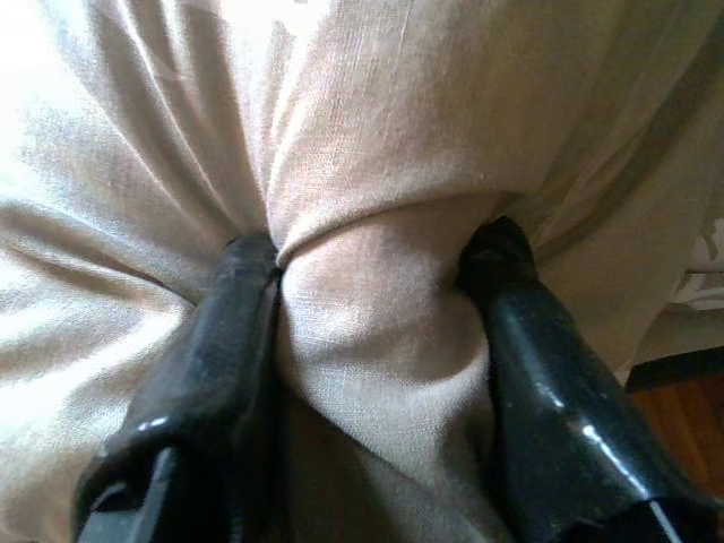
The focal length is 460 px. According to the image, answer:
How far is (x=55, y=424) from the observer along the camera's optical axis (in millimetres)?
76

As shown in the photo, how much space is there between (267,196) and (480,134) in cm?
3.4

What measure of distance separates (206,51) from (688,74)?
92mm

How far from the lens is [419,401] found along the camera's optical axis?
0.059m

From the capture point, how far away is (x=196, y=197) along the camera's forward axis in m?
0.085

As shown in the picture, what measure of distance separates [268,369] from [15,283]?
6.2 cm

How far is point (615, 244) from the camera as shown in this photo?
0.342 ft

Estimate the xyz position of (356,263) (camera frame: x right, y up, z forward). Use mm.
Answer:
(-1, 1, 63)

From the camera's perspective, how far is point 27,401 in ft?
0.261

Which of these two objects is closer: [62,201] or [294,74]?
[294,74]

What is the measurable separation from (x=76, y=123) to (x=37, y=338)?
0.132ft

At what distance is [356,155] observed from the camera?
6.0 cm

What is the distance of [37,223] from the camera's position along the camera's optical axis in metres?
0.086

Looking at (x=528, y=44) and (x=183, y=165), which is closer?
(x=528, y=44)

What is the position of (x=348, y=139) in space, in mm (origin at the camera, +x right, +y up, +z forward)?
(-2, 17, 61)

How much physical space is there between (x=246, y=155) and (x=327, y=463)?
5.1cm

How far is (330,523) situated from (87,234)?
0.068 meters

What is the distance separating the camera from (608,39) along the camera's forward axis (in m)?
0.068

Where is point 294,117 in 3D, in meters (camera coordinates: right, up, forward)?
(-0.010, 0.021, 0.064)

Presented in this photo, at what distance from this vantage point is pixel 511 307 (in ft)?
0.210
